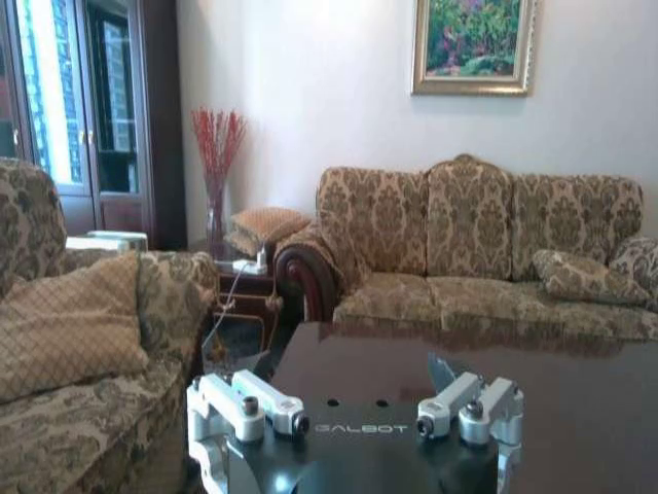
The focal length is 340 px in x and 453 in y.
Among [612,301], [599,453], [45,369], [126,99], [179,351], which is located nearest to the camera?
[599,453]

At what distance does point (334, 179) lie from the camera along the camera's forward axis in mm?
2296

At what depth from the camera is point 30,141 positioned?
2459 mm

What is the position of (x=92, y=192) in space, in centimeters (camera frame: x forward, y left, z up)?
(243.4, 176.7, 30.7)

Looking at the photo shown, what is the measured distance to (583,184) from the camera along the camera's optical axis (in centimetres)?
209.4

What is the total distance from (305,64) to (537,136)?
1.723 meters

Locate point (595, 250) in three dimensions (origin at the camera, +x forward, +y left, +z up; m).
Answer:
(2.046, -1.626, -0.008)

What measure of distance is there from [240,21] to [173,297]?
1.928 meters

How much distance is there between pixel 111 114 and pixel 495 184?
268.0cm

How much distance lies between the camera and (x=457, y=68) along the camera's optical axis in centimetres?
237.9

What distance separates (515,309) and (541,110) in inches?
52.31

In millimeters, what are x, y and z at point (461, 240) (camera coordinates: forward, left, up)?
(2174, -835, 43)

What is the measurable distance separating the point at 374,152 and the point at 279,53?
92.2cm

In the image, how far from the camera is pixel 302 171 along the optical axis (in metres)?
2.610

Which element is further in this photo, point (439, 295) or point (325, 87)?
point (325, 87)

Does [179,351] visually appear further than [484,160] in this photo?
No

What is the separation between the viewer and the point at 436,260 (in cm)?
219.5

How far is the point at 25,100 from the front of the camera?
2.419m

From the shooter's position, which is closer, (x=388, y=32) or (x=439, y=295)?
(x=439, y=295)

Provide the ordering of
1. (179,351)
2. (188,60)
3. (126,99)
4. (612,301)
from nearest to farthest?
(179,351), (612,301), (126,99), (188,60)

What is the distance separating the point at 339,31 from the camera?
8.045 feet

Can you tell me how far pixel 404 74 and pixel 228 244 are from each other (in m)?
1.582

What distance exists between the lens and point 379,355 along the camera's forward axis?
3.589 ft
